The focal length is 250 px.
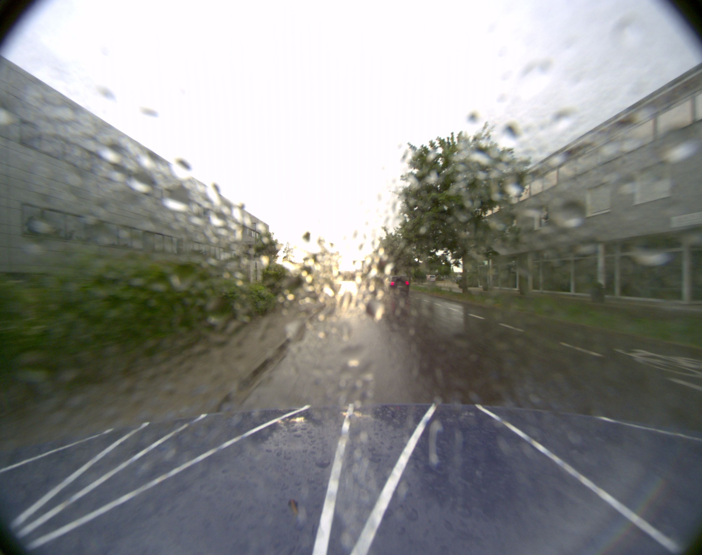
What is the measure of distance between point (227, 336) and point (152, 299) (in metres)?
3.04

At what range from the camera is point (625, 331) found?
6.57 m

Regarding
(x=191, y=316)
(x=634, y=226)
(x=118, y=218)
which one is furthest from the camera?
(x=118, y=218)

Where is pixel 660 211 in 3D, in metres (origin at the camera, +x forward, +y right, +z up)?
(10.09, 12.62, 2.81)

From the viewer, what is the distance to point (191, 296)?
5.25 metres

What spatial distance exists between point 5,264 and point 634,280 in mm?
30173

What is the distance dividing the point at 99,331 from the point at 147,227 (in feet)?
65.6

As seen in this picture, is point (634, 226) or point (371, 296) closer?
point (634, 226)

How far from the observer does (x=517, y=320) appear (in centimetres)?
880

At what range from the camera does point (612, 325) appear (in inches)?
277

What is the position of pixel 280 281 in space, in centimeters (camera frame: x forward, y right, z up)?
(1218, -355, -5)

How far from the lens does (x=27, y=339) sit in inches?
120

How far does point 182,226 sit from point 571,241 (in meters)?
29.6

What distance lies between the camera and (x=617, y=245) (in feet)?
41.7

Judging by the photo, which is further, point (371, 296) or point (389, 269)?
point (389, 269)

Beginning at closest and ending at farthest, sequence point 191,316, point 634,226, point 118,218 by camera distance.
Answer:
point 191,316
point 634,226
point 118,218

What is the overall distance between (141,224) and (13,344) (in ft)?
65.6

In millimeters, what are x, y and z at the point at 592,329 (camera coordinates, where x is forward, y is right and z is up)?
(6595, 6434, -1321)

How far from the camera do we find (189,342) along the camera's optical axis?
5.49m

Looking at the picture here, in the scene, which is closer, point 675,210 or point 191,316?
point 191,316

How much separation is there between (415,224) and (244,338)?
11.1m

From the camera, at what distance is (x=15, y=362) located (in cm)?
277

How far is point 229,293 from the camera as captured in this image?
23.8 ft
